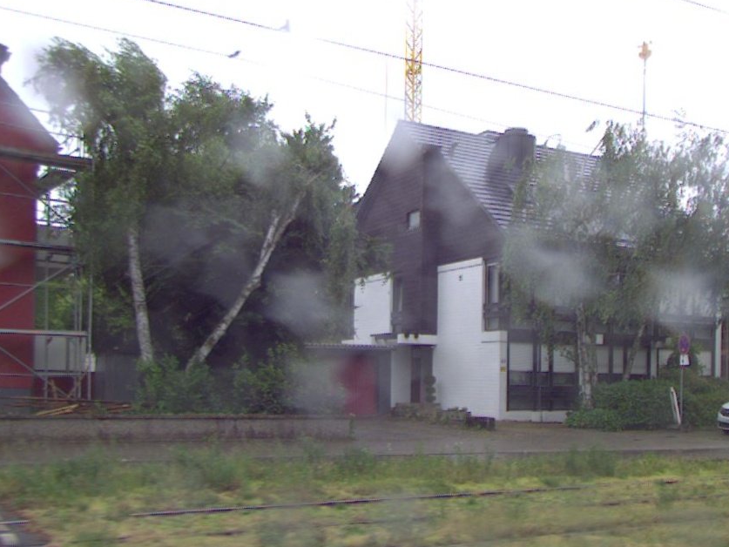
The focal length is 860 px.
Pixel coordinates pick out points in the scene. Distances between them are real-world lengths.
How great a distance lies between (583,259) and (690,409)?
22.2ft

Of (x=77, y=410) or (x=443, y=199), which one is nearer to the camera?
(x=77, y=410)

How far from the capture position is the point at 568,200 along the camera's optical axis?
2574 centimetres

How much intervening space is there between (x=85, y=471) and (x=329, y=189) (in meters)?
13.2

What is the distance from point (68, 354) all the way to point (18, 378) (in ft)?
5.74

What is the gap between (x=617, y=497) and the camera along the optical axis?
34.2 ft

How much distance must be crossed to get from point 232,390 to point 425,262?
13.7m

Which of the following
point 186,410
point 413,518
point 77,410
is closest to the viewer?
point 413,518

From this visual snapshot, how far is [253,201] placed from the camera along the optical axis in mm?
21720

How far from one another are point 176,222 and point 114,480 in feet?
40.4

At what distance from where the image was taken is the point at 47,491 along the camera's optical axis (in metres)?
9.52

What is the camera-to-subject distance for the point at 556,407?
3170 cm

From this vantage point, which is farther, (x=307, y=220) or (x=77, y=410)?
(x=307, y=220)

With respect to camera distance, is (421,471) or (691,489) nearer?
(691,489)

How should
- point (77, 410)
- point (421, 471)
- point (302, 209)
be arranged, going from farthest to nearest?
point (302, 209) > point (77, 410) > point (421, 471)

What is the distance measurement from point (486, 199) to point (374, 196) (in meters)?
7.37

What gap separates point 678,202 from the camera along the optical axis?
29.4 metres

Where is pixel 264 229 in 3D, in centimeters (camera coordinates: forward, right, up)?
(2132, -247, 101)

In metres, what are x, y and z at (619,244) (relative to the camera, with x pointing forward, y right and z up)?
(29.20, 8.60, 0.93)

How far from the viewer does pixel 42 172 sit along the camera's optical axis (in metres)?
20.3

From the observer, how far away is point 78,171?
66.4 ft

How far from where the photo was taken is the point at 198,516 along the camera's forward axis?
8681 millimetres

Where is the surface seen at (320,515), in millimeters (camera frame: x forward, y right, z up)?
(8645, -461, -2387)
